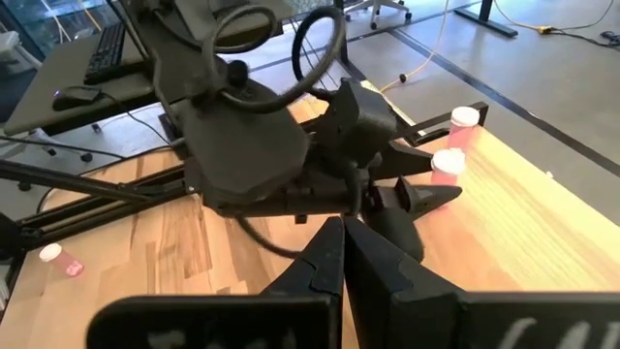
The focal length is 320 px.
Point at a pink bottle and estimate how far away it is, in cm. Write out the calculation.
Position in the image: (52, 255)
Edges: (44, 247), (77, 275)
Span in the image = sqrt((77 - 44)**2 + (275 - 247)**2) = 43 px
Actual span ~ 6.5 cm
Distance from the camera = focal length * actual span / span in the image = 320 * 6.5 / 43 = 48.4 cm
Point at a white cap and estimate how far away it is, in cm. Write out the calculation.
Position in the image: (466, 115)
Edges: (451, 116), (479, 116)
Span in the image = 479 - 451 = 28 px
Actual span ~ 2.7 cm
Distance from the camera = focal length * actual span / span in the image = 320 * 2.7 / 28 = 30.9 cm
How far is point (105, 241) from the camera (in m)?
0.537
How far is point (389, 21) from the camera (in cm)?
307.1
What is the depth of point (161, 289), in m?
0.459
